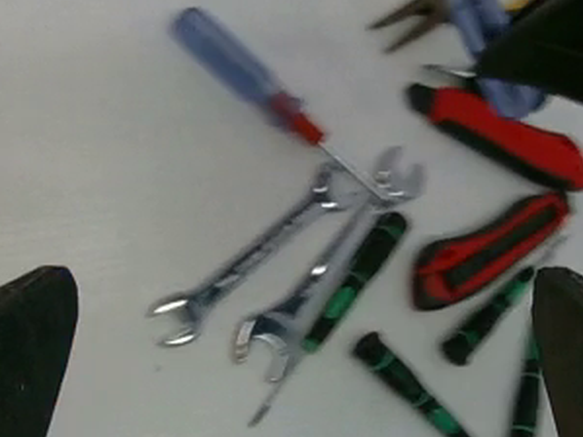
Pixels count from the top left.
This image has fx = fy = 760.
Question: What's the camera's distance to pixel [262, 102]?
Answer: 0.417 metres

Question: Depth to pixel [568, 219], please.
Answer: 0.533 metres

Question: How far from pixel [262, 102] is pixel [309, 357]?
Answer: 0.140 metres

